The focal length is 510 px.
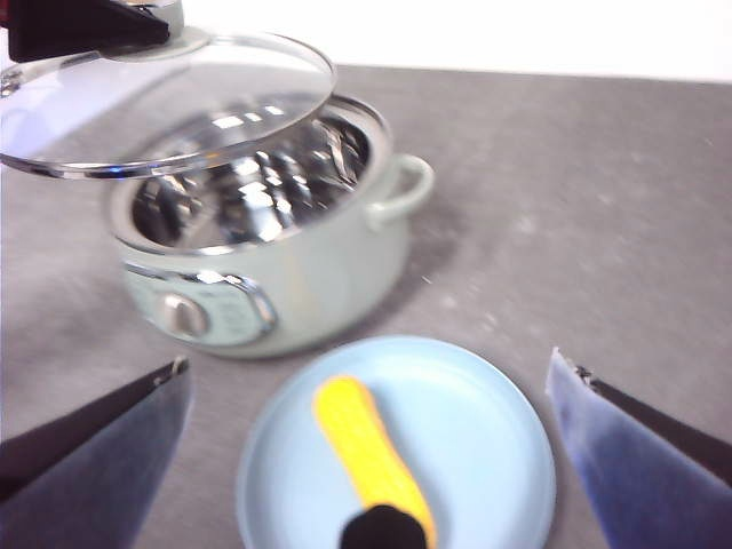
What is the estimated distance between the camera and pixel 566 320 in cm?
42.2

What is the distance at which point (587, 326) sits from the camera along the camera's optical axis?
414 mm

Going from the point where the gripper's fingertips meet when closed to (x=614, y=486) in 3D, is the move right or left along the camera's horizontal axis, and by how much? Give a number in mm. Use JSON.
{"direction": "right", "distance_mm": 42}

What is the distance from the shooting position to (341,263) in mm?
376

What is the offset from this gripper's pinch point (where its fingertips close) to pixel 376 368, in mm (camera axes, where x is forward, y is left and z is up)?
(271, -1, -50)

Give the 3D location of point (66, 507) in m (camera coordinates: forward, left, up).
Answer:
(0.073, 0.044, -0.033)

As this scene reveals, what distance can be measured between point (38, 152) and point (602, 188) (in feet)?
1.601

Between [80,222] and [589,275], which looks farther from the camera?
[80,222]

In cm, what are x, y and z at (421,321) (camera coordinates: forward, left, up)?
(44.5, -4.0, -4.3)

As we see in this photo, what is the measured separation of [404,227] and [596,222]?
0.661 ft

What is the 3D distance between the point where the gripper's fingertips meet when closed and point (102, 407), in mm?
65

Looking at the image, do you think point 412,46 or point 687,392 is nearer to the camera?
point 687,392

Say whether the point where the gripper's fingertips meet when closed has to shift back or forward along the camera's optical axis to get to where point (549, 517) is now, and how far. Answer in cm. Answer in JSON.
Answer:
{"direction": "forward", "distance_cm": 16.8}

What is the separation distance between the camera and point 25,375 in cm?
46.8

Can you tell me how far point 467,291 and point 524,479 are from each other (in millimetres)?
175

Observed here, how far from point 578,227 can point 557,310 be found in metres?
0.110

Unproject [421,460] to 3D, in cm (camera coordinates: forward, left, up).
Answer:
(35.5, -3.2, -12.9)

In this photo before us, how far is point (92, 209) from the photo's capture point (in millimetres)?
657

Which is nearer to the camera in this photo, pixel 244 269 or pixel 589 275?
pixel 244 269

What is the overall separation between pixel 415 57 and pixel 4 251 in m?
0.626

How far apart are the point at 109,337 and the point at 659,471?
502 mm

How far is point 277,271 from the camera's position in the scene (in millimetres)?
352

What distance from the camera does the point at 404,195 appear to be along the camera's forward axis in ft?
1.295

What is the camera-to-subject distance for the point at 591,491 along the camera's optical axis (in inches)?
3.97

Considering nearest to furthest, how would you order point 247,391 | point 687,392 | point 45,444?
point 45,444 < point 687,392 < point 247,391

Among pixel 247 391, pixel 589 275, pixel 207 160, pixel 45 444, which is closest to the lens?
pixel 45 444

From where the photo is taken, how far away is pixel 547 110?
2.150 ft
